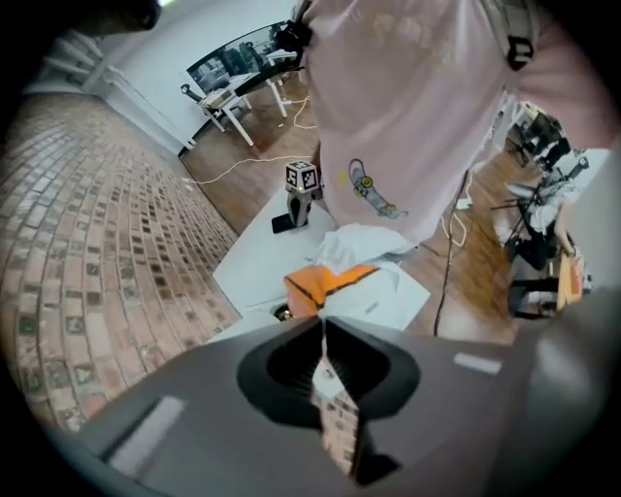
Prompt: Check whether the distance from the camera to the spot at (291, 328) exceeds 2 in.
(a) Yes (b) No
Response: (a) Yes

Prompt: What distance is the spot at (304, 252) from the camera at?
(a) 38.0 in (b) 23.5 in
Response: (b) 23.5 in

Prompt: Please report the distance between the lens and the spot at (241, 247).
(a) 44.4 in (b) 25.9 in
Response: (b) 25.9 in

